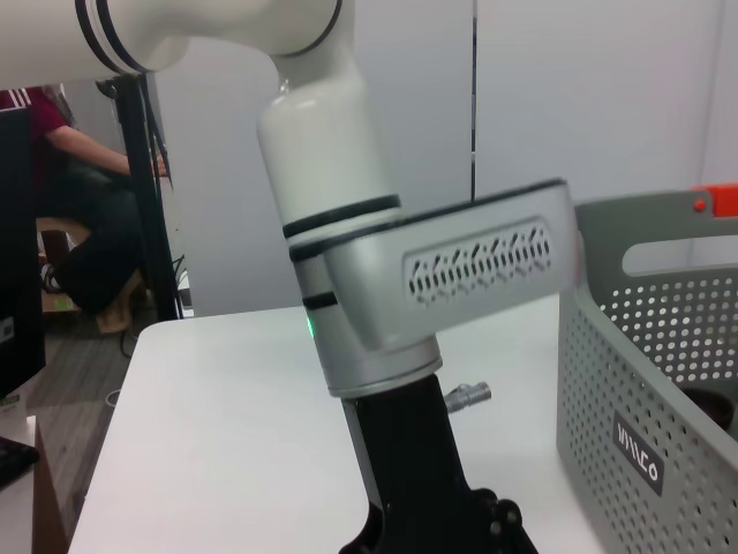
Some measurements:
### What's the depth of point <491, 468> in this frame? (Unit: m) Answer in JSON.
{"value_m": 0.535}

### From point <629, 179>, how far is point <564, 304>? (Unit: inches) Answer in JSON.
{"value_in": 19.1}

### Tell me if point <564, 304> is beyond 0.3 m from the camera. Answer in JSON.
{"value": true}

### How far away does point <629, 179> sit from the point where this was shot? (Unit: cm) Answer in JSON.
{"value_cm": 89.9}

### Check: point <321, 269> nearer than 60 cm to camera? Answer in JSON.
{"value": true}

